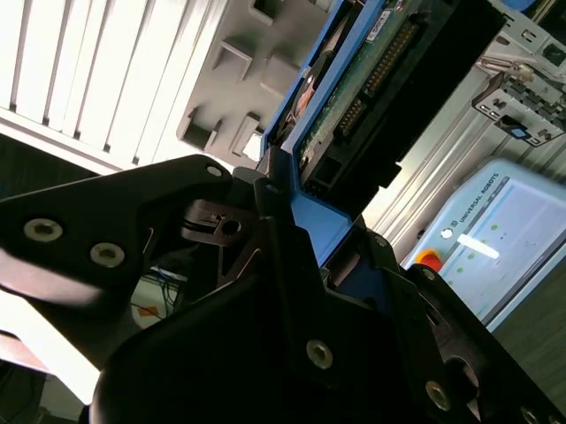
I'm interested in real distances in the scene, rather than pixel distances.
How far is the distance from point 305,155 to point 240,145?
32.1 cm

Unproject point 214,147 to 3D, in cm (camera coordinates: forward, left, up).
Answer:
(46.1, 8.9, 8.2)

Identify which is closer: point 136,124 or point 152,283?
point 136,124

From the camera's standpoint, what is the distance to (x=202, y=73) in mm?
417

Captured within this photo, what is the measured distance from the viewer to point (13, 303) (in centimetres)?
6.6

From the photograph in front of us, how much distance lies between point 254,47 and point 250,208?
0.35 m

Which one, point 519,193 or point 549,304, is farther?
point 549,304

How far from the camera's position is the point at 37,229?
0.220ft

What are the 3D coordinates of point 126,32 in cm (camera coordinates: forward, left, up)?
(40.0, 18.0, 20.6)

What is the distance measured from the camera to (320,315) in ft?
0.24

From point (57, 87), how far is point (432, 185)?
516mm

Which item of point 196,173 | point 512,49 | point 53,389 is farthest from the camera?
point 53,389

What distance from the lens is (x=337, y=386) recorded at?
6.3 centimetres

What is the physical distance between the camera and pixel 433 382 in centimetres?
7.3

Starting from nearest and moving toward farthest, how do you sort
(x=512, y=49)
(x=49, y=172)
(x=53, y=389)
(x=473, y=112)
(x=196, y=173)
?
(x=196, y=173) → (x=512, y=49) → (x=473, y=112) → (x=49, y=172) → (x=53, y=389)

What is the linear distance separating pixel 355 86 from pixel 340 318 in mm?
80

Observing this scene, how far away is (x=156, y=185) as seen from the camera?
92 millimetres

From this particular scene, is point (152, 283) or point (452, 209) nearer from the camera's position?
point (452, 209)

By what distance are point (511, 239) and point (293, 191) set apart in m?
0.53

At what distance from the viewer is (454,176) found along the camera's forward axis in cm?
49.6

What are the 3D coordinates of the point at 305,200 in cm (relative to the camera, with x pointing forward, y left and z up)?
(12.5, -0.8, 0.4)

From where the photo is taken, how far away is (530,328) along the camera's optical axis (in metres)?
1.87

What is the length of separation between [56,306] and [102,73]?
0.44m
